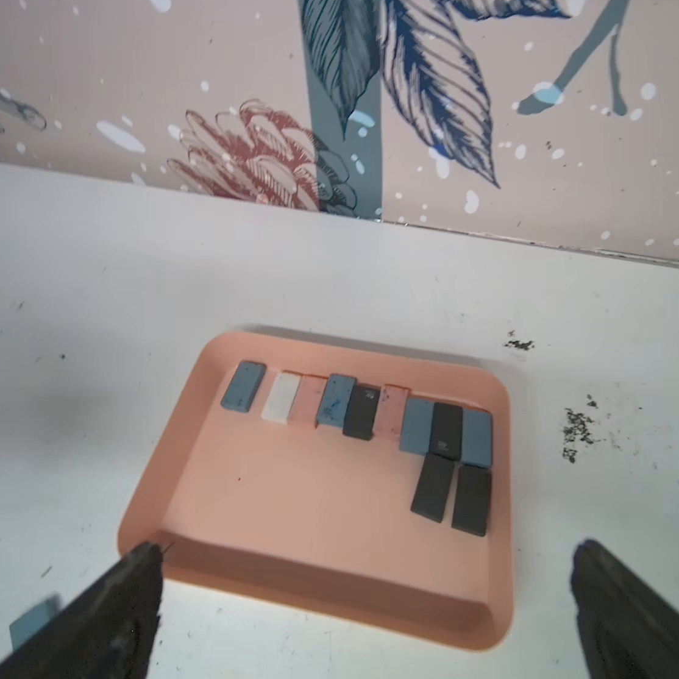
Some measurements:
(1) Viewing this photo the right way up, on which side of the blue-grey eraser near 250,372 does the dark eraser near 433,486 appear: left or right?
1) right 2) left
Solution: 1)
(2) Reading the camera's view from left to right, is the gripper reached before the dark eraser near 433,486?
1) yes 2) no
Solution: 1)
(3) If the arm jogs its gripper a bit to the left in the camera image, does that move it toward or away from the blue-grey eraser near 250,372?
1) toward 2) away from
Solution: 1)
